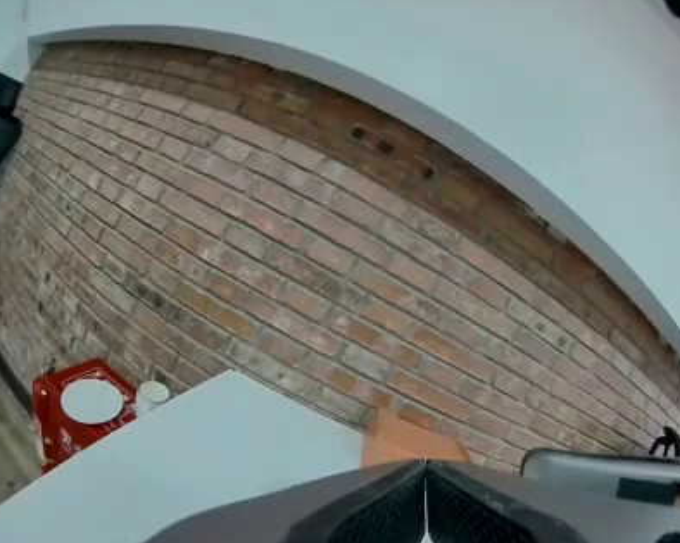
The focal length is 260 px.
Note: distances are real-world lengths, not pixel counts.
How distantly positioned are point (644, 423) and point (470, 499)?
111.6 centimetres

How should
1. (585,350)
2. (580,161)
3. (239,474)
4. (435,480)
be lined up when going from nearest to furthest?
(435,480)
(239,474)
(580,161)
(585,350)

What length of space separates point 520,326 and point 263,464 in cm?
60.8

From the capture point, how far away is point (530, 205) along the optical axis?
0.502 meters

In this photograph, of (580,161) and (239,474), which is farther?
(580,161)

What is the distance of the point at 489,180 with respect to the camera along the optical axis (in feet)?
1.873

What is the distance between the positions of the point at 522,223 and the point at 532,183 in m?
0.136

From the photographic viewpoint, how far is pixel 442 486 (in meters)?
0.070

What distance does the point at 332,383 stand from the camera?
554 mm

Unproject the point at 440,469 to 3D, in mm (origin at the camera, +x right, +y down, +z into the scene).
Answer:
(35, 75, 75)

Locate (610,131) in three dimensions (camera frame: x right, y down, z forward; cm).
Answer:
(61.0, -40.4, 41.4)

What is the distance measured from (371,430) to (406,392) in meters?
0.119

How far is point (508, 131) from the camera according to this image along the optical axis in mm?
439

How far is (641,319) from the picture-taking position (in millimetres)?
457

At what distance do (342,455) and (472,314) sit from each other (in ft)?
1.360

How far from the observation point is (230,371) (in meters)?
0.565

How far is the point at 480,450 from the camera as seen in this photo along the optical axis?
1.579 ft

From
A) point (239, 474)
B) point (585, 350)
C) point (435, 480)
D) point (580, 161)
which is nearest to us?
point (435, 480)

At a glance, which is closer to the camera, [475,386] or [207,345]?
[475,386]

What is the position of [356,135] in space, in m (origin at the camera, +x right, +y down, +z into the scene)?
(0.026, -0.325, 0.622)

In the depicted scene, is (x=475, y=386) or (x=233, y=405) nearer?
(x=233, y=405)

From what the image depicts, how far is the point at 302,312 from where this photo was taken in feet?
1.909

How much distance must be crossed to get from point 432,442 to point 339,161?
0.671 metres
